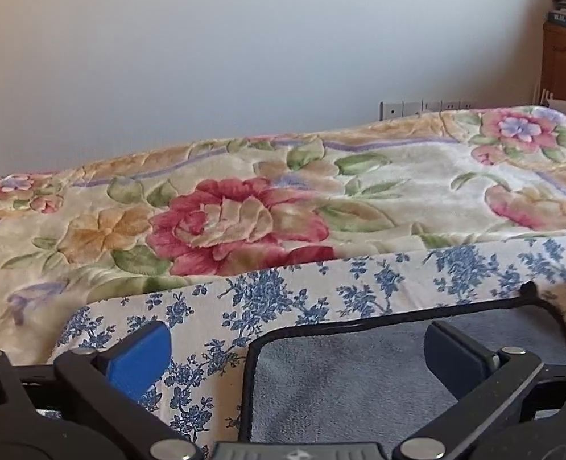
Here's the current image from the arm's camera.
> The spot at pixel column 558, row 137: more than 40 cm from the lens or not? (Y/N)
Y
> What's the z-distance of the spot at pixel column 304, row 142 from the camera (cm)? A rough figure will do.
Depth: 80 cm.
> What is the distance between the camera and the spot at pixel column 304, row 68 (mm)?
Roughly 1449 mm from the viewpoint.
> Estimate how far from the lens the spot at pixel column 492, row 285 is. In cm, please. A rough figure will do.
Roughly 41 cm from the viewpoint.
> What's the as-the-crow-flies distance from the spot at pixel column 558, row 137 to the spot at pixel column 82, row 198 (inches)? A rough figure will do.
Around 38 in, point to point.
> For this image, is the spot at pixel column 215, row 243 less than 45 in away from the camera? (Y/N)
Y
